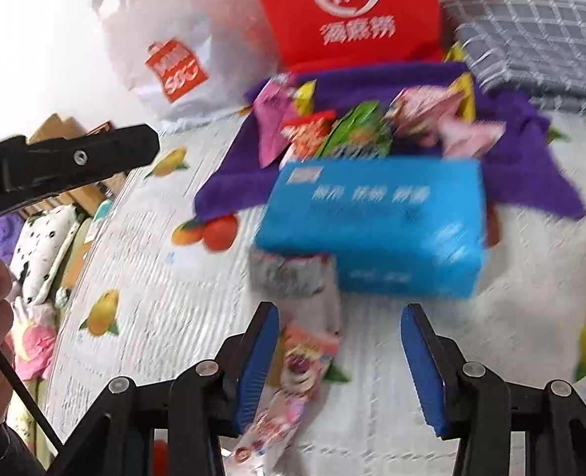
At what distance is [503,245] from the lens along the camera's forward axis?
20.2 centimetres

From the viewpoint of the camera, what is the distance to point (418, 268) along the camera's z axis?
0.177 m

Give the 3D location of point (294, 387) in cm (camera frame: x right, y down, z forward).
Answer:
(-0.1, 9.8, 18.4)

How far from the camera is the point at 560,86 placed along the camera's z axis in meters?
0.216

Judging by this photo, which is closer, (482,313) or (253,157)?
(482,313)

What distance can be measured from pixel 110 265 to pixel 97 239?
3.24 inches

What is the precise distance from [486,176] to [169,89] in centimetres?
45.2

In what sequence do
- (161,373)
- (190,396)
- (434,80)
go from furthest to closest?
(434,80), (161,373), (190,396)

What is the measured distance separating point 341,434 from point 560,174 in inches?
10.56

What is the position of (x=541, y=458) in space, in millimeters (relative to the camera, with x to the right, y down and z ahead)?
(53, 52, 38)

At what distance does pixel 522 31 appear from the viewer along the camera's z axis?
27.2 centimetres

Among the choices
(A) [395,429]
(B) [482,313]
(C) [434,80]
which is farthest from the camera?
(C) [434,80]

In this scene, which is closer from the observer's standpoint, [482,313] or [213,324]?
[482,313]

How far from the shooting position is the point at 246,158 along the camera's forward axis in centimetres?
33.5

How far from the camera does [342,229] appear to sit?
19.3 cm

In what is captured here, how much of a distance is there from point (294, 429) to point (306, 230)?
0.135m

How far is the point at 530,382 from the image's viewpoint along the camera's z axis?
0.139 m

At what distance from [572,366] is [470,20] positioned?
443 mm

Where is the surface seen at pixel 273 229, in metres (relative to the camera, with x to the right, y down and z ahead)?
(-0.014, -0.006, 0.214)

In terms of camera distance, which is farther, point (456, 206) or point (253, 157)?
point (253, 157)

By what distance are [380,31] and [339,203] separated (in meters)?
0.279

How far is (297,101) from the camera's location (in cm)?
30.5

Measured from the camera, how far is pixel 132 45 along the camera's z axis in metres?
0.345
